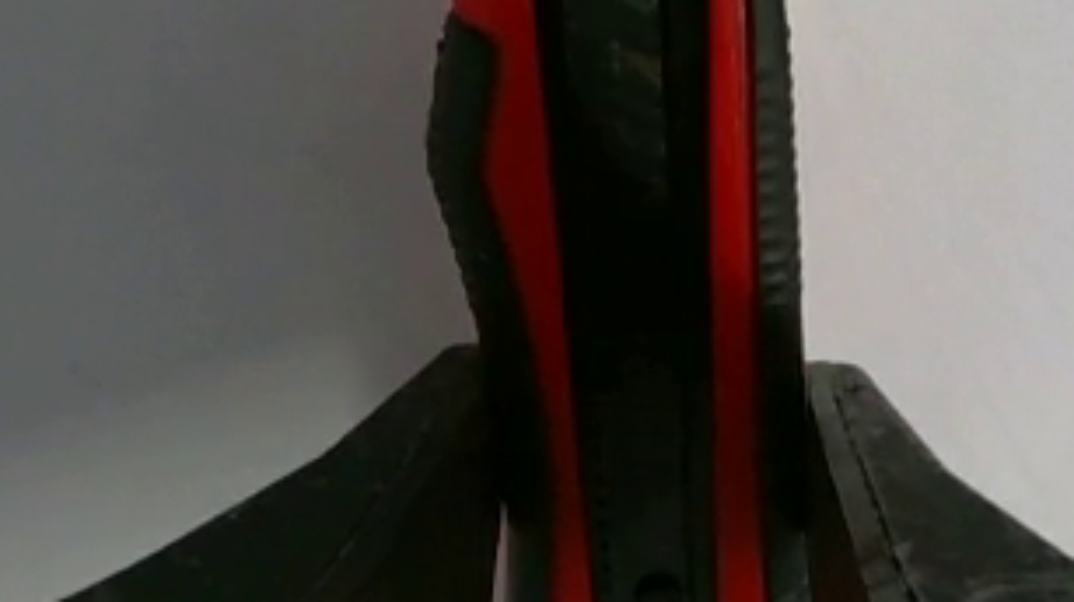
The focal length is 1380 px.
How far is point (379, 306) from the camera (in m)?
0.161
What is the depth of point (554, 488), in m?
0.135
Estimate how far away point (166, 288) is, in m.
0.150
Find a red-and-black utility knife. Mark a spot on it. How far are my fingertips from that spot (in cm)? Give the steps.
Where the fingertips would meet: pixel (655, 389), depth ≈ 14.9 cm
Red-and-black utility knife: pixel (610, 124), depth ≈ 12.0 cm
Forward = object depth − fingertip depth = 12.0 − 14.9 = -2.9 cm
Right of the fingertips ≈ -0.3 cm
Down from the fingertips ≈ -2.6 cm
Distance = √(forward² + right² + down²) = √((-2.9)² + (-0.3)² + (-2.6)²) = 3.9 cm
